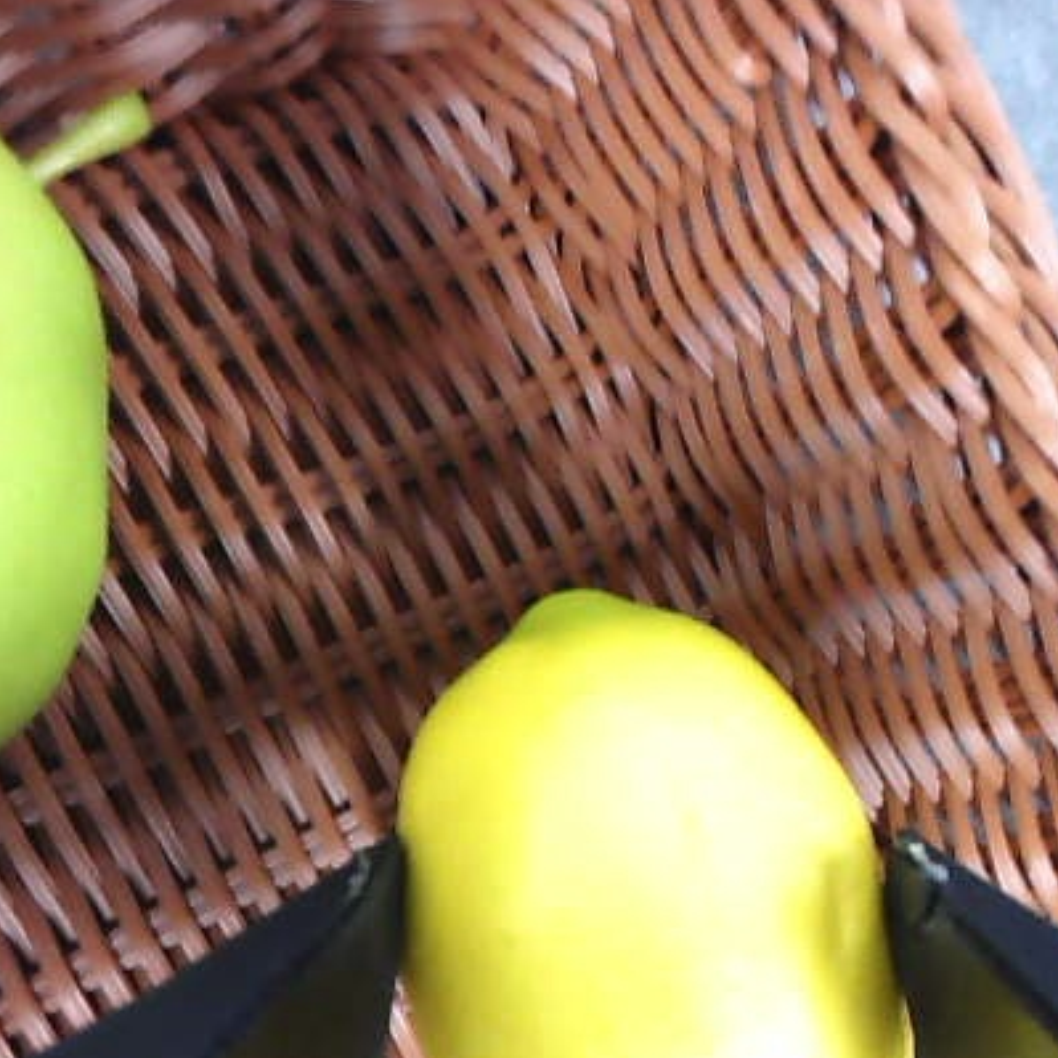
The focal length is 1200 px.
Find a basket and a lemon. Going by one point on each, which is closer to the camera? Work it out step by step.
Basket: at (513, 298), depth ≈ 17.4 cm
Lemon: at (666, 1035), depth ≈ 10.8 cm
Compare the depths: 10.8 < 17.4
Closer to the camera: lemon
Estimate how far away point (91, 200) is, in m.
0.162
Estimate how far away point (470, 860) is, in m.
0.118
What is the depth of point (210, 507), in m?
0.161
